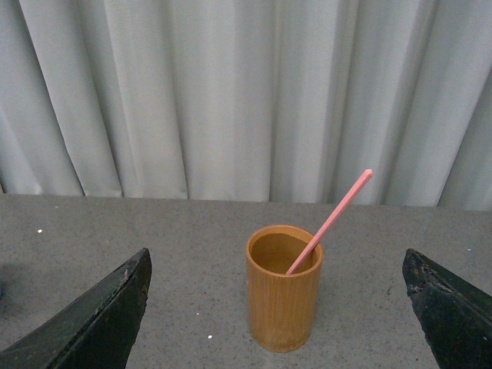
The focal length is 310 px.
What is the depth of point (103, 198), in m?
0.65
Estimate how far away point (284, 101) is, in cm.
56.8
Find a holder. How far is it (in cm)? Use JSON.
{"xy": [284, 288], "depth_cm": 30.3}
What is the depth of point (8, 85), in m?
0.53
